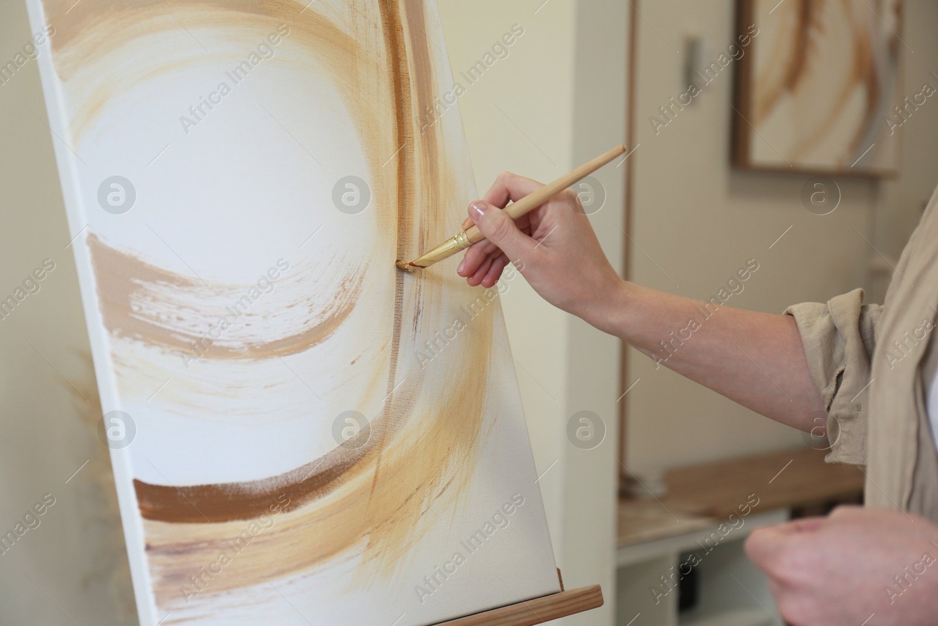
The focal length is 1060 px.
(1) What's the additional depth of pixel x=570, y=73 compared with the paintbrush at x=512, y=211? [centimetres]
Solution: About 36.8cm.
(2) Of pixel x=575, y=139 and pixel x=312, y=256, which is a longer way from the camera?
Solution: Pixel x=575, y=139.
(3) How far into the scene is the rolled-up sleeve, counting from the camera? [centimetres]
Solution: About 84.7cm.
(4) Give the 3D distance separating the rolled-up sleeve at x=842, y=366 and the paintbrush at x=512, y=211. [centimetres]
Solution: About 29.2cm.
(5) Estimate the distance between the camera and pixel x=461, y=509. [centimetres]
Solution: About 83.3cm.
